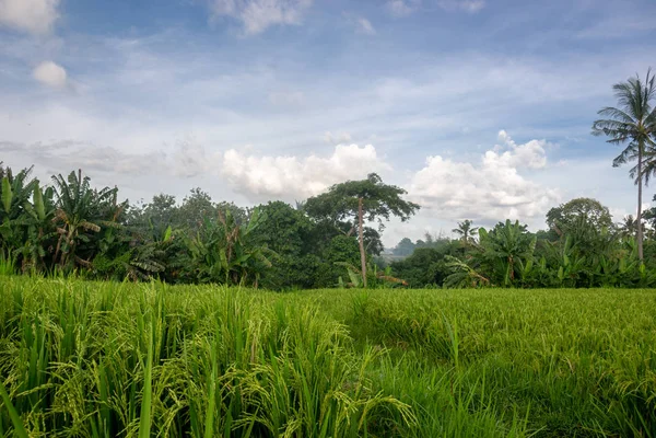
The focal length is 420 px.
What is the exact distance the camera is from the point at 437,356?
159 inches

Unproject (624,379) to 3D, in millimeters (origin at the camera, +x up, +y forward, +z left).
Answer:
(-966, 2506, -1790)

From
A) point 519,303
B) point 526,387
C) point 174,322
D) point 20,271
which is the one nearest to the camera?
point 174,322

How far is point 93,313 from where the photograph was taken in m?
2.37

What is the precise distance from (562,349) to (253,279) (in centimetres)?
868

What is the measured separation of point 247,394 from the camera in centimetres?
172

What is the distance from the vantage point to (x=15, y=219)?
9859 millimetres

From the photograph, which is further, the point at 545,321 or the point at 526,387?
the point at 545,321

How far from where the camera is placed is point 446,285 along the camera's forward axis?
13.2 metres

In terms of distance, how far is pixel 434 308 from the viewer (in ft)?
16.1

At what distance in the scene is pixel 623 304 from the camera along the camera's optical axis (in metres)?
5.73

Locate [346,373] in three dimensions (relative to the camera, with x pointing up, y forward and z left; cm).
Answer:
(-68, 183, -8)

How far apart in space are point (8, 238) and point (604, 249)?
16139 millimetres

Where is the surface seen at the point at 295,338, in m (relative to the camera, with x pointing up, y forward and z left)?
(-0.60, 2.09, 0.16)

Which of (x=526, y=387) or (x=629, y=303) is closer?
(x=526, y=387)

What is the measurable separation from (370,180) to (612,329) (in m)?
28.8

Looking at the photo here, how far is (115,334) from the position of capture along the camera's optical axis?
6.96 ft

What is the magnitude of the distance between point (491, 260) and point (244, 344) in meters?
11.3

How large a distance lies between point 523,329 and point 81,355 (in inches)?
149

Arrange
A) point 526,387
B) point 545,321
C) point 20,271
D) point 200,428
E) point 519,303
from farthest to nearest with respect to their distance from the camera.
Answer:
point 20,271, point 519,303, point 545,321, point 526,387, point 200,428

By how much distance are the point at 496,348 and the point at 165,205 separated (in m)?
43.0

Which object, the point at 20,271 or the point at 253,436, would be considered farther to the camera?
the point at 20,271

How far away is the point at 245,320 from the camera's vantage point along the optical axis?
2207 mm
